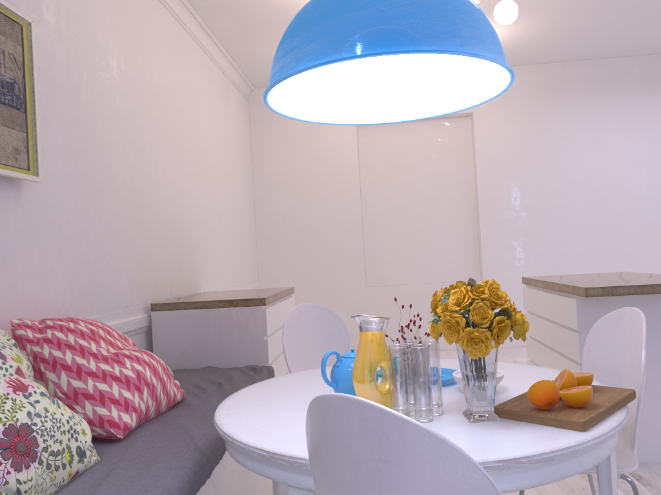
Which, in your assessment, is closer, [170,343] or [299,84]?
[299,84]

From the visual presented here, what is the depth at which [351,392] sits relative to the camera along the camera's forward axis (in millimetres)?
1603

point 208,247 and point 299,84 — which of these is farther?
point 208,247

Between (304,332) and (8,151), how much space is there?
53.7 inches

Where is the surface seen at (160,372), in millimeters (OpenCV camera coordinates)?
(-639, 469, 2150)

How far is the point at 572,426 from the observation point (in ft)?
4.20

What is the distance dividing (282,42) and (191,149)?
10.3 feet

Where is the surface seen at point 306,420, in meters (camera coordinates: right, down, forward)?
(-0.04, 0.31, 1.01)

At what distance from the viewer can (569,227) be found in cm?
592

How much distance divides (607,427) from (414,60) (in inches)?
40.0

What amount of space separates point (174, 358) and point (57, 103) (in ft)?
4.82

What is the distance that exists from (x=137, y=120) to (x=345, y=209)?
10.3 feet

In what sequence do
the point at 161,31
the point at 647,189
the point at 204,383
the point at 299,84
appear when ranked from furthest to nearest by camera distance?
the point at 647,189 → the point at 161,31 → the point at 204,383 → the point at 299,84

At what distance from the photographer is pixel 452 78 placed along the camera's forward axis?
4.88 feet

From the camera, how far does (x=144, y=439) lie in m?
1.88

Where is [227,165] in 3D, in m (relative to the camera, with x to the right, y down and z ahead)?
(-0.94, -0.74, 5.20)

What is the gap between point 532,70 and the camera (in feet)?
19.6

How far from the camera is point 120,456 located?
5.63ft

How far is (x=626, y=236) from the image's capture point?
5.86 meters

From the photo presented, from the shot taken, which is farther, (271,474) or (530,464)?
(271,474)

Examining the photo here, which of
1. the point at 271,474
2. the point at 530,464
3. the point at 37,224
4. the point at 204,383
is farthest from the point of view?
the point at 204,383

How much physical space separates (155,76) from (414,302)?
3571 millimetres

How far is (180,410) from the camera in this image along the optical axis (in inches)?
88.3
